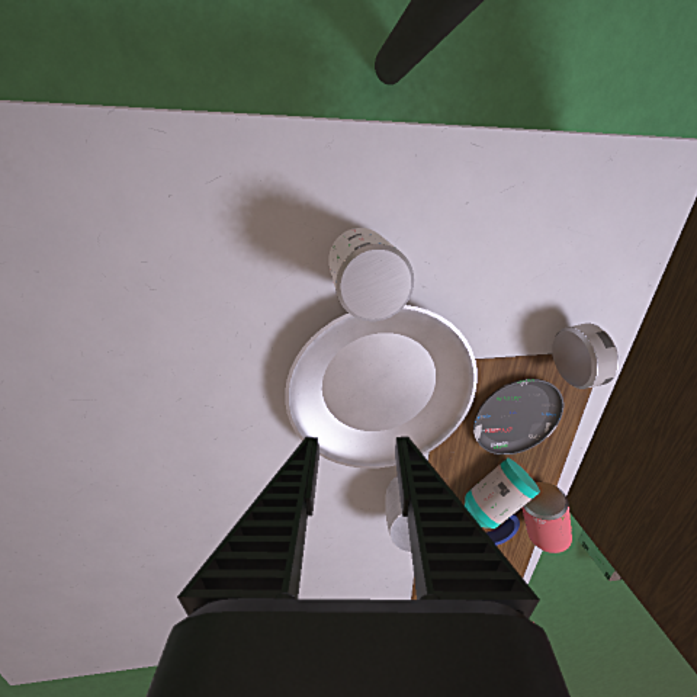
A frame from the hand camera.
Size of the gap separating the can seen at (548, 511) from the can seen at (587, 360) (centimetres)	23.7
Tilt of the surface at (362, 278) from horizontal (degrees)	0
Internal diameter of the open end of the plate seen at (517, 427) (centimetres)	14.1
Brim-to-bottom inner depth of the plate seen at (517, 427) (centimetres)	1.2
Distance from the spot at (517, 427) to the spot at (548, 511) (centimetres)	15.8
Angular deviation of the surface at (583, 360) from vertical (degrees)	0
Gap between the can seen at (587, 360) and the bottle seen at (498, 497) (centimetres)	16.8
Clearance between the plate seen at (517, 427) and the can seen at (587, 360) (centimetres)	2.3
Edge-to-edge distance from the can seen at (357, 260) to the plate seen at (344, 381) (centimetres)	1.2
